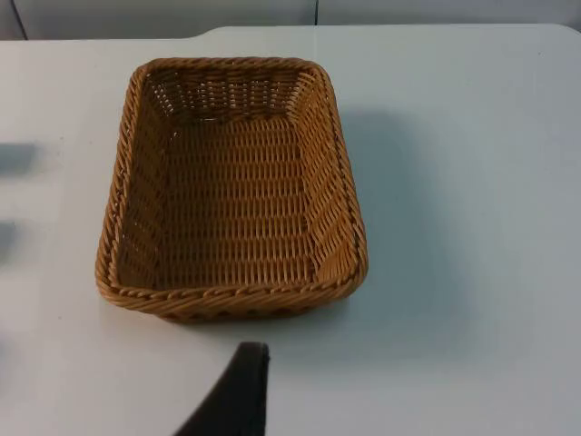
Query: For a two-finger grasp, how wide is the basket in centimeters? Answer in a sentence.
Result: The estimated width of the basket is 20.2 cm.
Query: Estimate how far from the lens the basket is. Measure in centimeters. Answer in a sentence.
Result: The basket appears at a camera distance of 39.8 cm.
